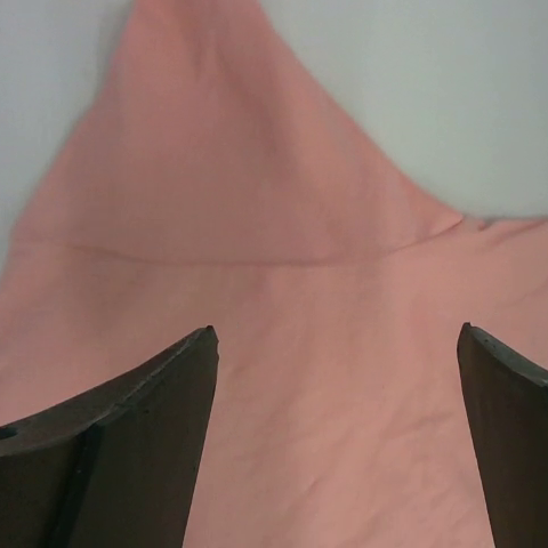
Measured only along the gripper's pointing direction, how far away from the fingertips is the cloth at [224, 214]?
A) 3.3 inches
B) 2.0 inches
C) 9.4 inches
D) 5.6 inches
A
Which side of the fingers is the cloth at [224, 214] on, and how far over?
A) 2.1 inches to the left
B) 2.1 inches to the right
A
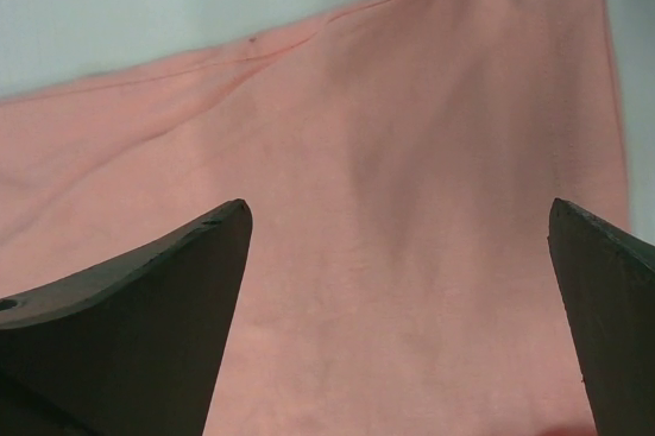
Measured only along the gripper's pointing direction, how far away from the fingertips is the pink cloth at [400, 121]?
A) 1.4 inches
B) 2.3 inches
B
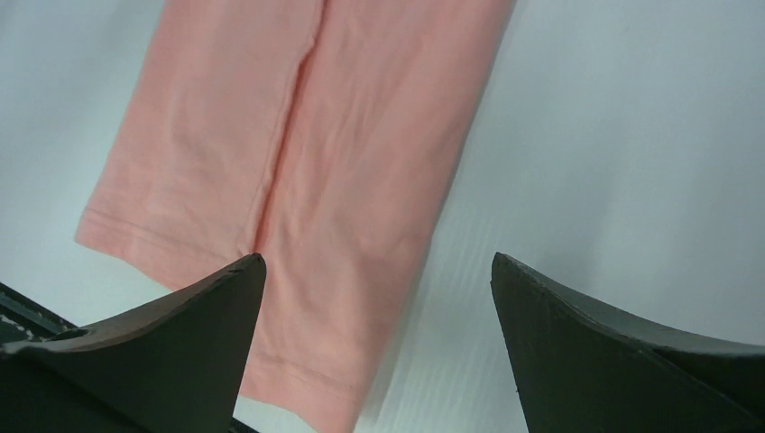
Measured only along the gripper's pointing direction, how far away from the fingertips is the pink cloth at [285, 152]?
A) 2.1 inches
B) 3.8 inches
B
